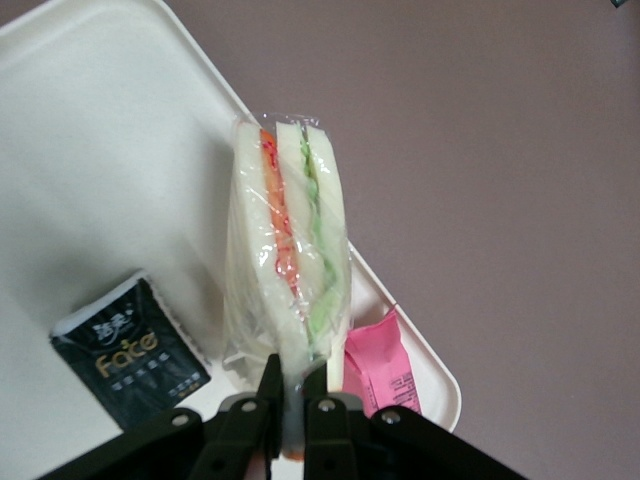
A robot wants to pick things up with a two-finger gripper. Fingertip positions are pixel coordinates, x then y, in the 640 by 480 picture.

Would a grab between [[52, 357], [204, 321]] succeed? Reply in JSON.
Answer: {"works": true}

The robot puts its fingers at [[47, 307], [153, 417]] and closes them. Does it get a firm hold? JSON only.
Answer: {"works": true}

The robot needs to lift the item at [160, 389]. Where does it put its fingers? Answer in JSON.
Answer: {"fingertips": [[76, 386], [196, 308]]}

